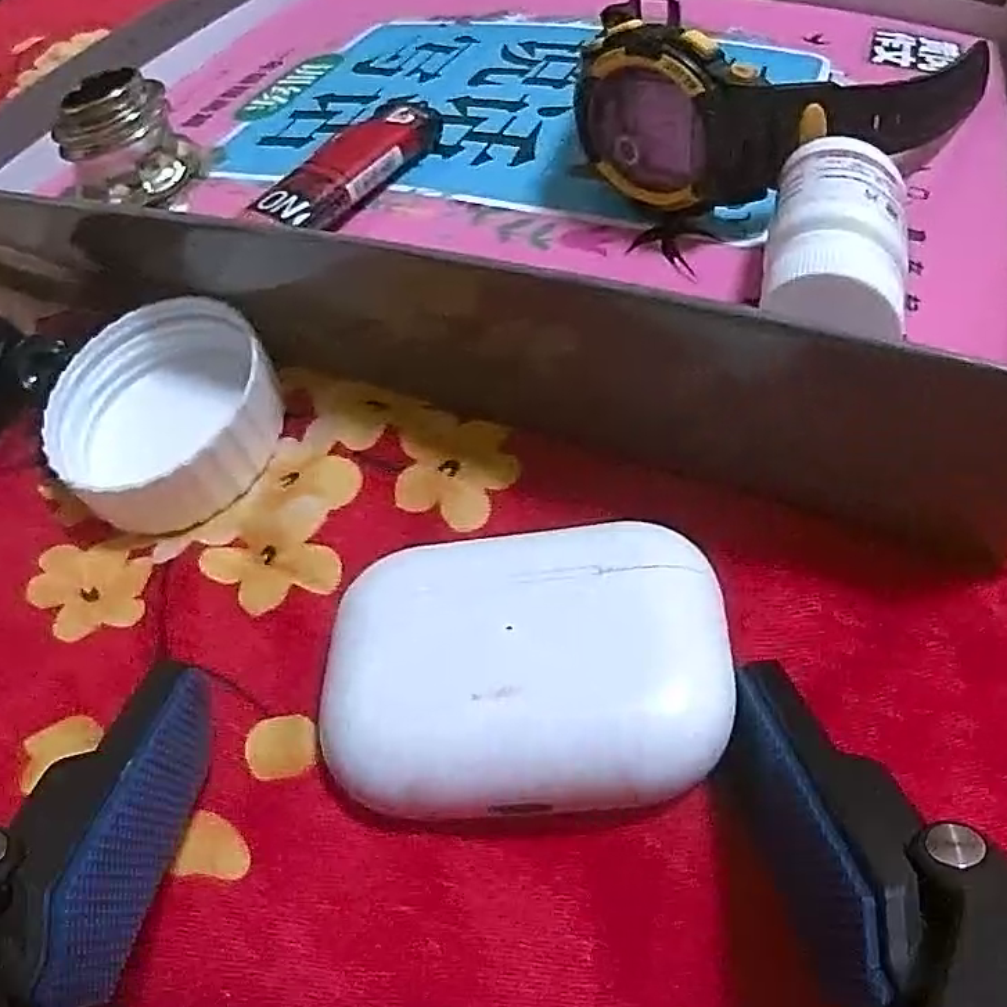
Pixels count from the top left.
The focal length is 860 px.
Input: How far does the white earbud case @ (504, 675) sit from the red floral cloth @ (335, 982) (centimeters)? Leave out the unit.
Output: 4.7
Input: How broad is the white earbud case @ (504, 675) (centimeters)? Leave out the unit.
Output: 5.5
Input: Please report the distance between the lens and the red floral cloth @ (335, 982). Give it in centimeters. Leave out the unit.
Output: 9.3
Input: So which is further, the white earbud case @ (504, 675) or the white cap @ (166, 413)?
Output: white cap
